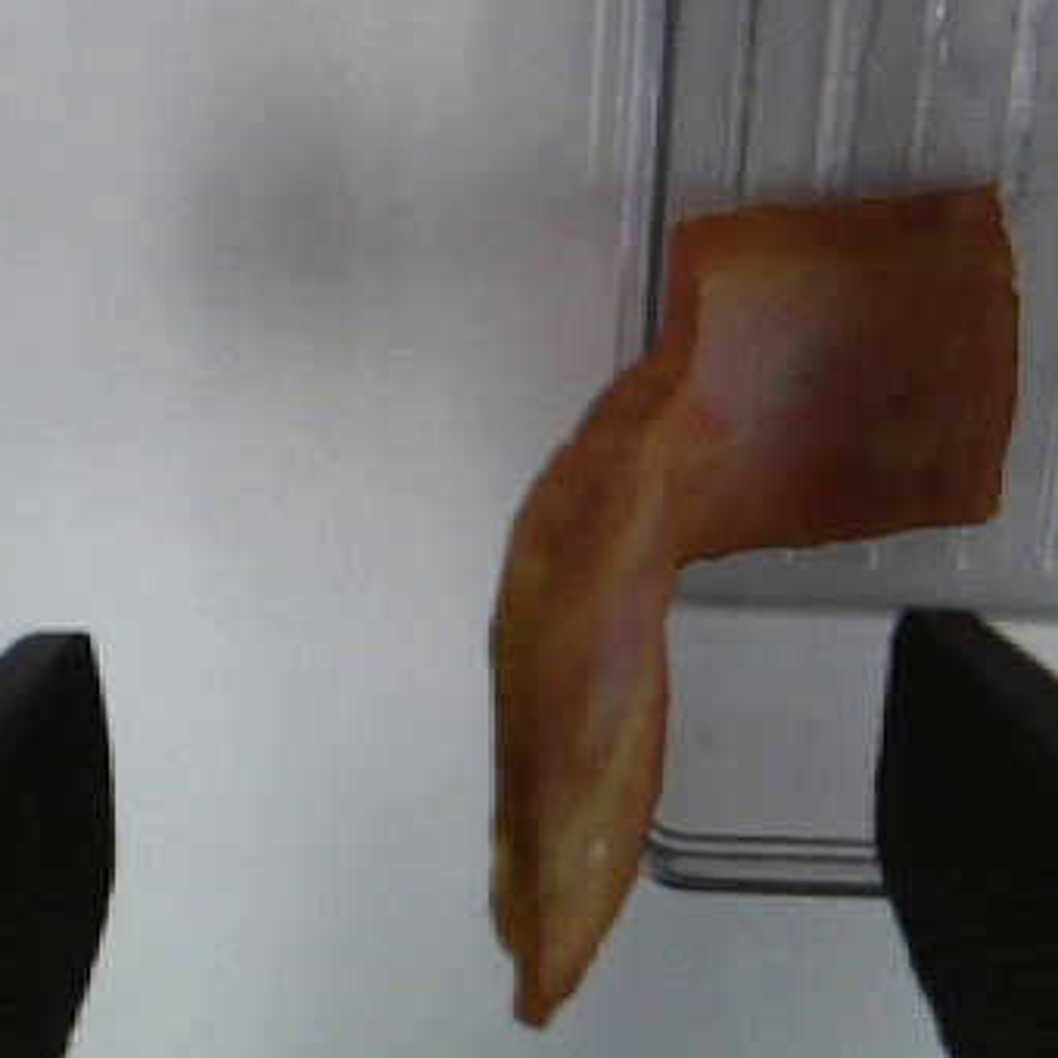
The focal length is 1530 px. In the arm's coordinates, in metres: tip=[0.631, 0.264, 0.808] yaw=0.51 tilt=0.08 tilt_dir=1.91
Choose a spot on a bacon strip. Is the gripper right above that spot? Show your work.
Bacon strip: pixel (823, 393)
Going straight down, the gripper lands at: (482, 730)
Offset right in the image ≈ 0.043 m
Offset up in the image ≈ 0.006 m
Image right, in the arm's axes = (cos(yaw), sin(yaw)) = (cos(0.51), sin(0.51)) = (0.873, 0.488)
Image up, in the arm's axes = (-sin(yaw), cos(yaw)) = (-0.488, 0.873)
Move = offset right × image right + offset up × image up = 0.043 × (0.873, 0.488) + 0.006 × (-0.488, 0.873) = (0.035, 0.026) m
New position = tip + move = (0.631, 0.264) + (0.035, 0.026) = (0.666, 0.290) m
Distance to move = √(0.035² + 0.026²) = 0.044 m
Lined up (within 0.02 m)? 0.044 ≥ 0.02, so no
